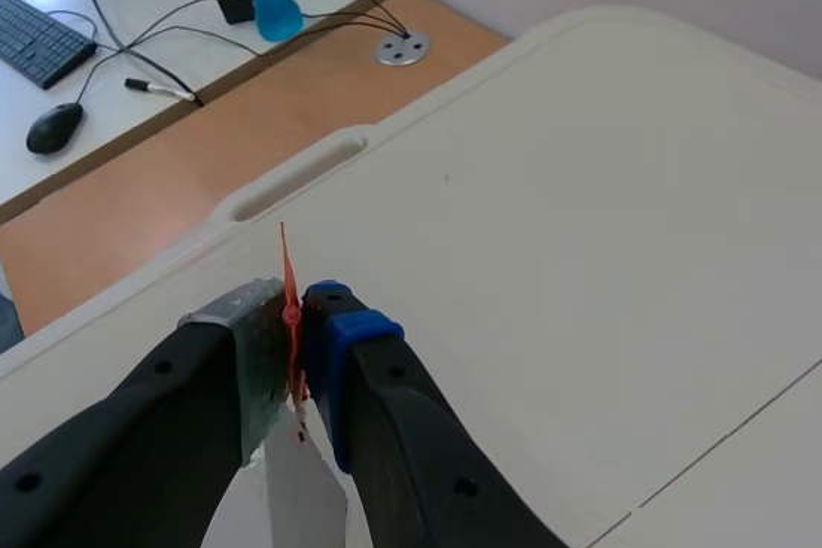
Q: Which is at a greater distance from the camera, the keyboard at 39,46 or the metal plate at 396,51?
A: The keyboard.
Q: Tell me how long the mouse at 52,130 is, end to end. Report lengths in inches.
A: 3.8 inches.
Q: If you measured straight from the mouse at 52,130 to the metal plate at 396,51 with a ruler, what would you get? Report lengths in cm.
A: 50.4 centimetres.
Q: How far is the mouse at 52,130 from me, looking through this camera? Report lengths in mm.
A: 831 millimetres.
